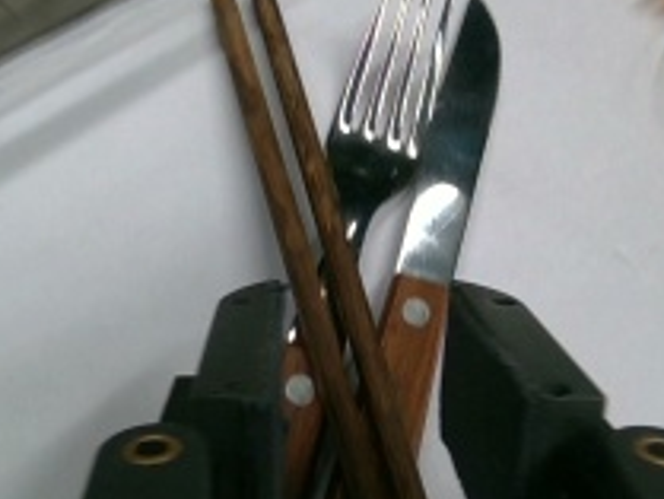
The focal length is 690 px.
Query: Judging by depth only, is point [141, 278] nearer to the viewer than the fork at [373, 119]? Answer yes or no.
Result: yes
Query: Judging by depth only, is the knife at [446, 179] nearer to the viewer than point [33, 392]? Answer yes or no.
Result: no
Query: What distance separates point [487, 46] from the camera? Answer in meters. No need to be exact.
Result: 0.20 m
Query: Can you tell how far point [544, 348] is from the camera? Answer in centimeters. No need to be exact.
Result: 9 cm
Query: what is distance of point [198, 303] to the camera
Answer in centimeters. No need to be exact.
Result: 15 cm
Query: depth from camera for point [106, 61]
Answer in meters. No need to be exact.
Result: 0.18 m
